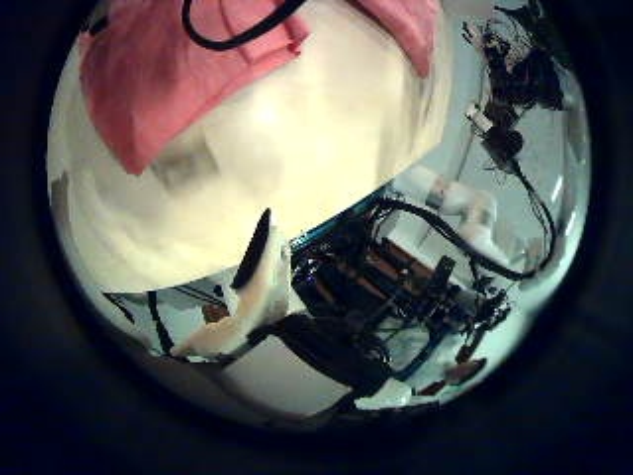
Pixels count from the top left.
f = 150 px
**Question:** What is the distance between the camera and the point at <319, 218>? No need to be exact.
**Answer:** Roughly 20cm.

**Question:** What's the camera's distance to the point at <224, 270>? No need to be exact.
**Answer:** I'd estimate 14cm.

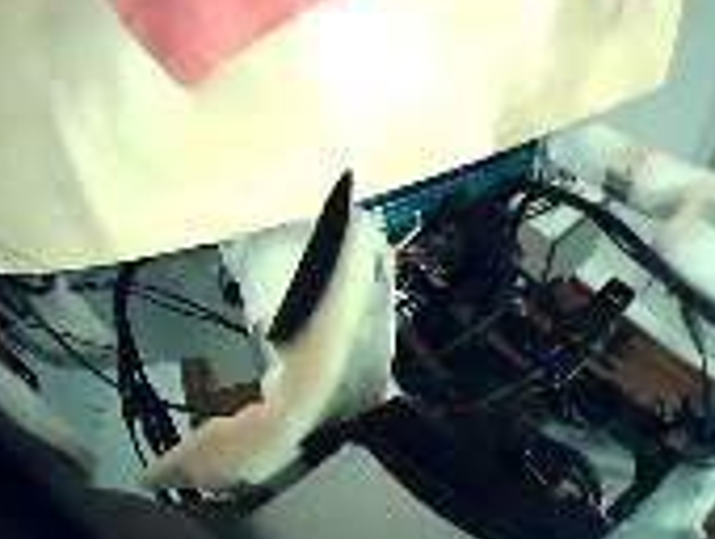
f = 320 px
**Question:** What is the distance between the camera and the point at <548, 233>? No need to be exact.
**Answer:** Roughly 107cm.

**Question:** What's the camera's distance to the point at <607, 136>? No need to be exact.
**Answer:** I'd estimate 34cm.

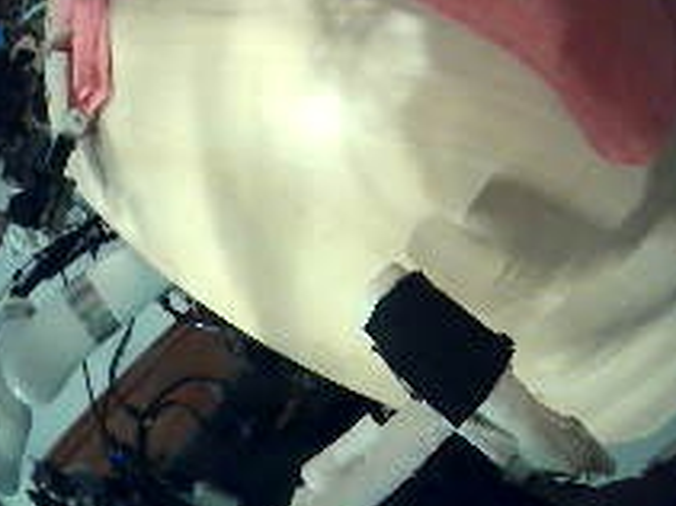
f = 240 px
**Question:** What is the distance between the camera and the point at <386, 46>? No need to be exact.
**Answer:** Roughly 5cm.

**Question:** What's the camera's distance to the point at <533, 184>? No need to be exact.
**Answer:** I'd estimate 6cm.

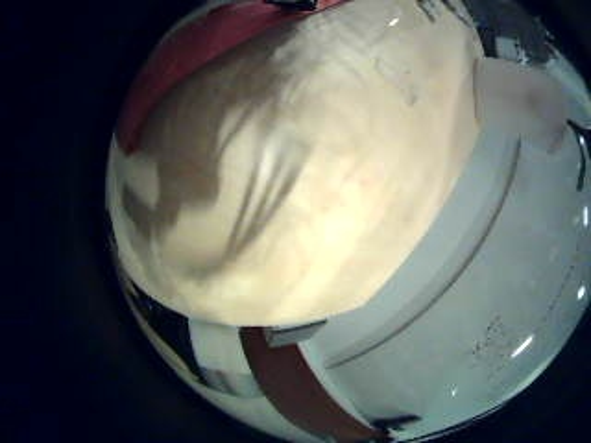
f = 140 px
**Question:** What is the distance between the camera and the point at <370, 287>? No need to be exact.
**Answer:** Roughly 26cm.

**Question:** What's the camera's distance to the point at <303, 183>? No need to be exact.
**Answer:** I'd estimate 9cm.

